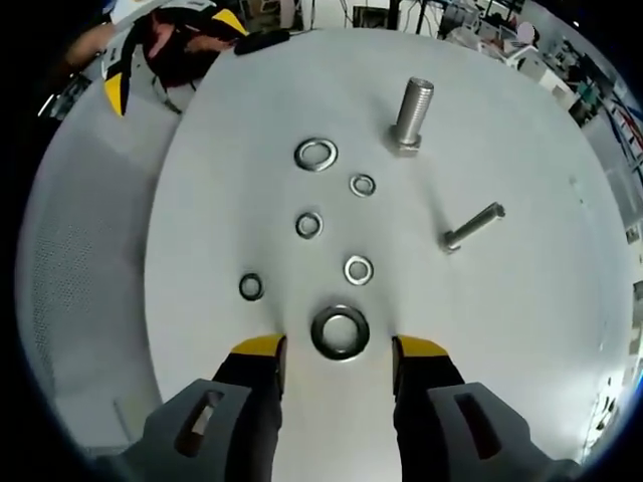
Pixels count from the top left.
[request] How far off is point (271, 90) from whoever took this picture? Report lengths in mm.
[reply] 195
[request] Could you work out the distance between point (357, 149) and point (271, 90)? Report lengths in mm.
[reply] 139
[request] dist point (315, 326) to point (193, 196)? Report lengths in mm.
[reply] 148
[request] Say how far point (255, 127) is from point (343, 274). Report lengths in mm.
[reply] 161
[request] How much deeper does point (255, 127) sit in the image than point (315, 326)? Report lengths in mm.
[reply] 51
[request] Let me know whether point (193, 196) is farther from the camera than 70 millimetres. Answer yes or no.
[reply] yes
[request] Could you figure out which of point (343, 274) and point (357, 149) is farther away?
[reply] point (357, 149)
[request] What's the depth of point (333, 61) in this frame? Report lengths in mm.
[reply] 214
